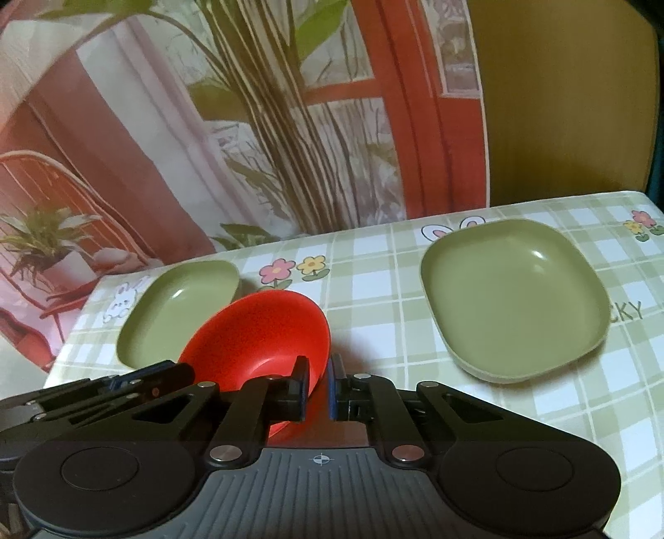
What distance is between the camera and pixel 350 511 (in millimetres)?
42

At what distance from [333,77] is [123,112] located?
242 millimetres

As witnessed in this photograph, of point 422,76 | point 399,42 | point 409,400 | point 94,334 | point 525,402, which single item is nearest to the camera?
point 409,400

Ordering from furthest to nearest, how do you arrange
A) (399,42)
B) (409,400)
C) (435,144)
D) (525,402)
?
(435,144) → (399,42) → (525,402) → (409,400)

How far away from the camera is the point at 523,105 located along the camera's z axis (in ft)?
0.802

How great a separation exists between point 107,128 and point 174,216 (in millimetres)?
167

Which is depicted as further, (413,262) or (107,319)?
(107,319)

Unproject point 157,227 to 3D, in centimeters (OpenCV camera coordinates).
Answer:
(-24.4, -9.4, 42.2)

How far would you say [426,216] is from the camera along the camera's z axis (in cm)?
34.9

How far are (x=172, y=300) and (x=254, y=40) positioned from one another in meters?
0.303

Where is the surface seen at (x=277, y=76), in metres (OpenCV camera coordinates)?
(-0.041, -0.212, 0.255)

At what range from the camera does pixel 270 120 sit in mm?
295

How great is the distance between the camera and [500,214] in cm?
30.3

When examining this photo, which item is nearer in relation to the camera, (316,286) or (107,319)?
(316,286)

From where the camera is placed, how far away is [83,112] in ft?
0.818

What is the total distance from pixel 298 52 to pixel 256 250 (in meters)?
0.244

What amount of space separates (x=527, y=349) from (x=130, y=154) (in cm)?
46.5

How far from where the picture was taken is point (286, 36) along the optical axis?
0.724 ft

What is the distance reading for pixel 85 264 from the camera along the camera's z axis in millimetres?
469

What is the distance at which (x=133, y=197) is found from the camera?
372mm

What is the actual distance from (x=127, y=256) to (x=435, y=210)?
494mm

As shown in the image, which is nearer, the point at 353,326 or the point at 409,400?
the point at 409,400

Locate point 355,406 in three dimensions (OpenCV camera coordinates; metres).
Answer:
(0.012, 0.037, 0.094)
